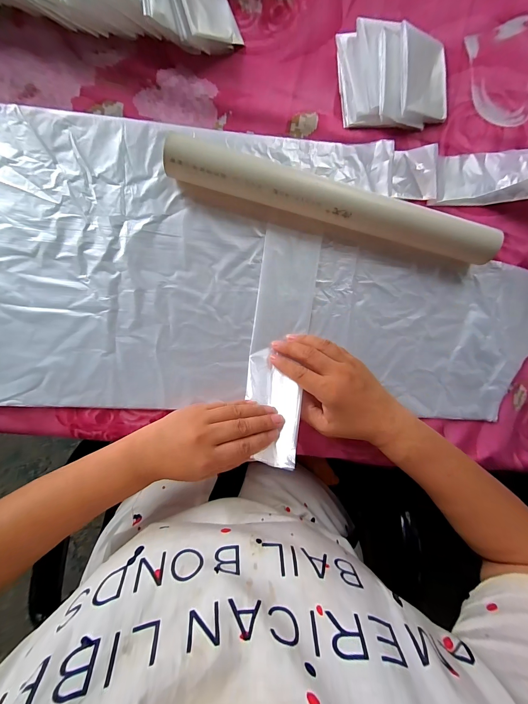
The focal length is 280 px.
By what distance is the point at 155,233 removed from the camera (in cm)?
30.3

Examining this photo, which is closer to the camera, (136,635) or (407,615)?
(136,635)

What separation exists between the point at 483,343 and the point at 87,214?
470 mm

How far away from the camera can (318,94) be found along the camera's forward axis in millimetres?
311

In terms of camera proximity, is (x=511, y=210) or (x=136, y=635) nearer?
(x=136, y=635)

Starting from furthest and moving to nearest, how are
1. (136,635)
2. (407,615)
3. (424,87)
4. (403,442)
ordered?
(424,87) → (403,442) → (407,615) → (136,635)

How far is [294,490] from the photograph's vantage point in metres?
0.36

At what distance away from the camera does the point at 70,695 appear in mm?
152

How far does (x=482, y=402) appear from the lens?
338 mm

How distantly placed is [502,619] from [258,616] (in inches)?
7.56

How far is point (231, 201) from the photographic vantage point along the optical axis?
30.8 cm

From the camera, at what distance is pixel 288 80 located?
1.006 feet

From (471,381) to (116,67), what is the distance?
1.708 ft

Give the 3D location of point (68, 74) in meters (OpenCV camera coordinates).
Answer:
(-0.200, -0.283, 0.285)

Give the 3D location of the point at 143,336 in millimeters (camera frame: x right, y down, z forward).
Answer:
(-132, -17, 307)

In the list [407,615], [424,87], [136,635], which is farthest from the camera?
[424,87]

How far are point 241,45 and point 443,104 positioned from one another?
0.23 metres

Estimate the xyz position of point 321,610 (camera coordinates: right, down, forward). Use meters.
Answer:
(0.040, 0.179, 0.195)

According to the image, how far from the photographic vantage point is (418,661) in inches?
7.00

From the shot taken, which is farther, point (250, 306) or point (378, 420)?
point (250, 306)

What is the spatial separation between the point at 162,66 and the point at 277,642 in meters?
0.50

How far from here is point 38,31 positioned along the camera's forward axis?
280mm

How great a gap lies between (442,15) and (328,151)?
0.649 ft
